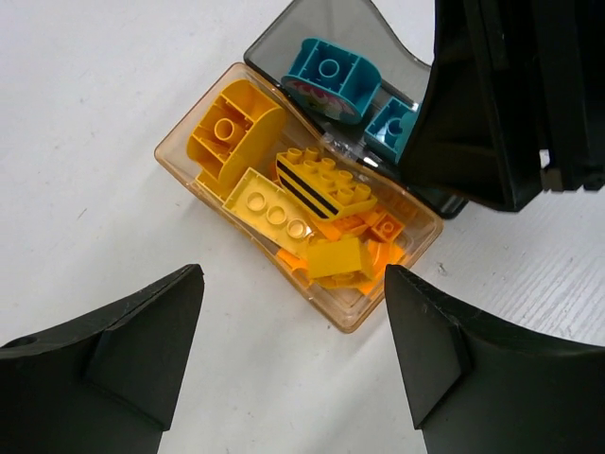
For my depth test, please say which of the spot at pixel [590, 236] and the spot at pixel [133, 36] is the farther object. Answer: The spot at pixel [133, 36] is more distant.
For my depth test, please say which of the spot at pixel [99, 33] and the spot at pixel [561, 32] is the farther object. Answer: The spot at pixel [99, 33] is more distant.
For my depth test, please say which of the spot at pixel [552, 131] and the spot at pixel [79, 190] is the farther object. Answer: The spot at pixel [79, 190] is more distant.
Give me the depth of the spot at pixel [25, 140]. Answer: The depth is 309 mm.
Distance between the spot at pixel [25, 140] and the spot at pixel [133, 36] please Answer: About 127 mm, straight-line.
